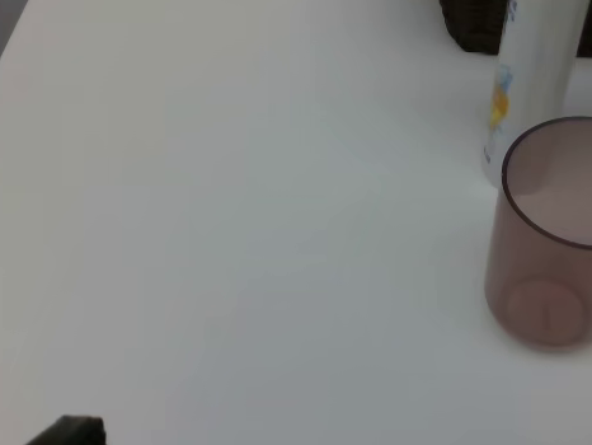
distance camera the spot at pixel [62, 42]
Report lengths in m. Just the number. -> 0.549
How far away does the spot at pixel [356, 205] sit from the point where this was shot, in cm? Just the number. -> 43.9
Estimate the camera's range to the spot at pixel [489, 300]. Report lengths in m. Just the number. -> 0.382
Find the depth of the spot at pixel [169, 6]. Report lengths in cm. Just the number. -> 56.3
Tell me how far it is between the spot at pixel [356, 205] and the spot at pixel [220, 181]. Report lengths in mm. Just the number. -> 83
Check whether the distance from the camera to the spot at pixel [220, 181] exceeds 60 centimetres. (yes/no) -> No.
